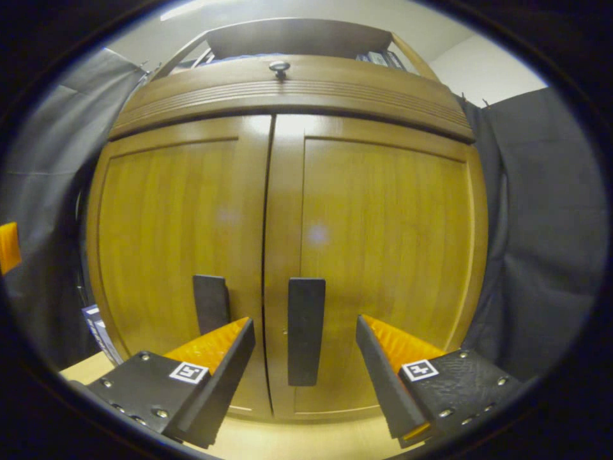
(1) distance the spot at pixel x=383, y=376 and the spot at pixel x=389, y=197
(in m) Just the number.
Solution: 0.177
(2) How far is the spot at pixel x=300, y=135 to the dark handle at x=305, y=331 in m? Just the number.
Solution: 0.209
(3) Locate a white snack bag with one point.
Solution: white snack bag not found
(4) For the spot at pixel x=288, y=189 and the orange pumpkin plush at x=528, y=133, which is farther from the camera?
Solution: not in view
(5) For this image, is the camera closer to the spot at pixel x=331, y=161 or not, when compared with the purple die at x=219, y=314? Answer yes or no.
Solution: not in this picture
